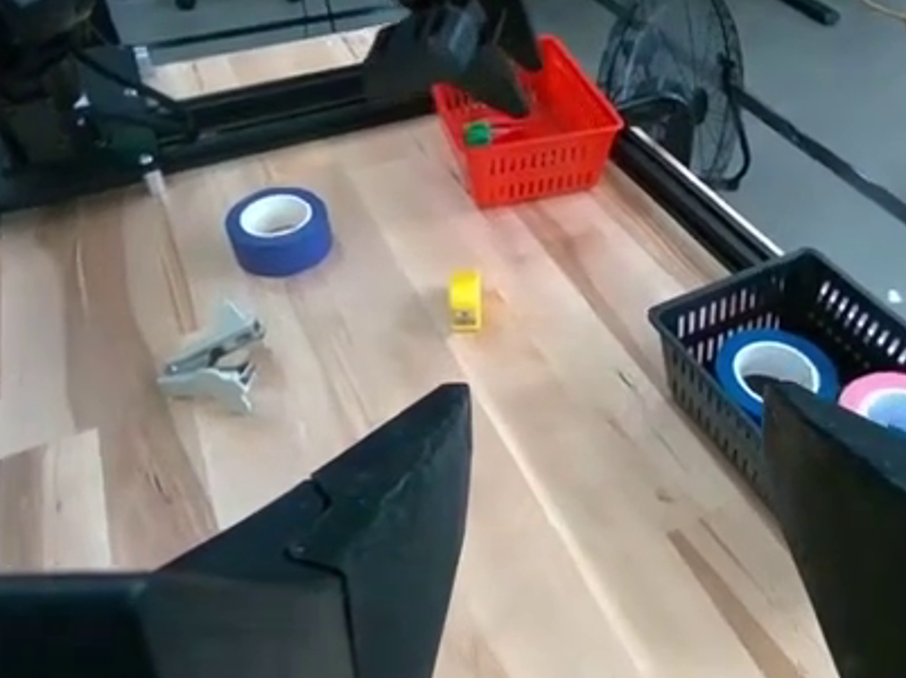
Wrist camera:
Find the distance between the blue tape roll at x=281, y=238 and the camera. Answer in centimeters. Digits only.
44.1
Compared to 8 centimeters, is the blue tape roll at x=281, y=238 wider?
no
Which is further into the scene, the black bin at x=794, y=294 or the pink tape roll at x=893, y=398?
black bin
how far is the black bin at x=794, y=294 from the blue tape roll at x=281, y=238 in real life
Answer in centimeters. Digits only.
30.3
